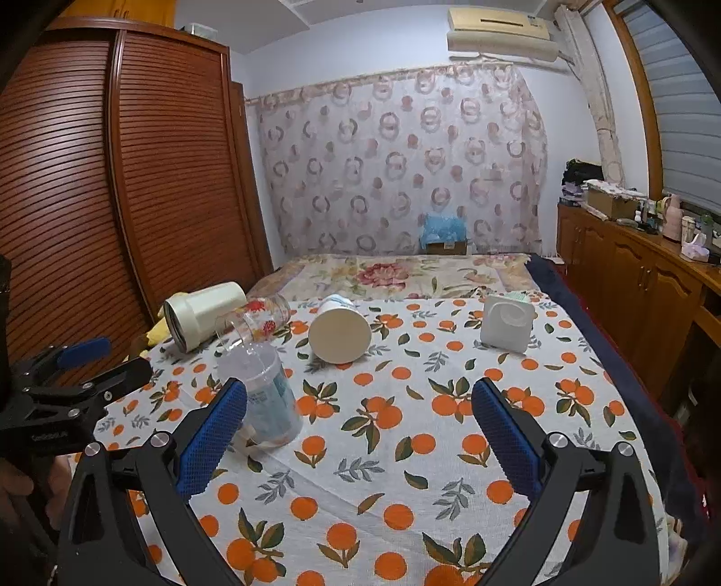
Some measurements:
1. How far away does pixel <342, 274> sit from the point where this was shot?
A. 1.38 metres
B. 2.23 metres
A
2. the camera and pixel <566, 211> less than 1 metre apart?
A. No
B. Yes
A
3. Say which is more distant from the camera: pixel <534, 441> or pixel <230, 158>.
A. pixel <534, 441>
B. pixel <230, 158>
B
4. Distance of pixel <401, 225> relative to pixel <314, 107>?
A. 0.59 metres
B. 2.53 metres
C. 1.22 metres
D. 5.25 metres
C
5. Pixel <281, 82> — depth?
A. 3.78 metres
B. 1.76 metres
B
6. From where this photo was taken, how far away is pixel <401, 225>?
A. 1.09 metres
B. 2.12 metres
B
7. Find the distance between pixel <281, 82> and pixel <230, 158>.
A. 2.75 metres
B. 1.89 metres
C. 1.30 metres
C
